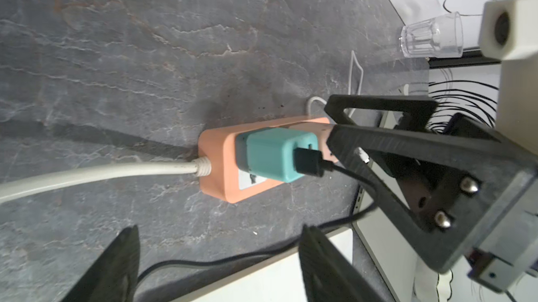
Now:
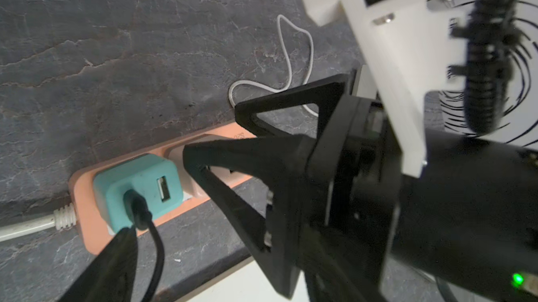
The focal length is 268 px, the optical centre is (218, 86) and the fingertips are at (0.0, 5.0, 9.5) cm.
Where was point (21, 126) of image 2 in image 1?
[182, 86]
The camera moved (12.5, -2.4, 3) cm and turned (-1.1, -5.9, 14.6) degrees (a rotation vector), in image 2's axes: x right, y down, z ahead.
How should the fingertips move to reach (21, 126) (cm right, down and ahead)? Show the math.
Match in image 1: (182, 86)
Lens distortion: small
Without the rotation = (182, 86) rotated by (1.1, 5.9, -14.6) degrees = (210, 86)
Disparity in x = 210 - 21 = 189 px
Pixels from centre = 210 - 218 = -8 px
Depth = (focal length * move right - pixels from centre * move ahead) / disparity = (268 * 12.5 - (-8) * 3) / 189 = (3350 - (-24)) / 189 = 3374 / 189 = 17.9 cm
Right of the camera ≈ -13.2 cm
Down from the camera ≈ 2.5 cm
From the fingertips = (right, down, depth) - fingertips = (-13.2, 2.5, 17.9) - (0.0, 5.0, 9.5) = (-13.2, -2.5, 8.4) cm
Would the fingertips close on that exact spot? no
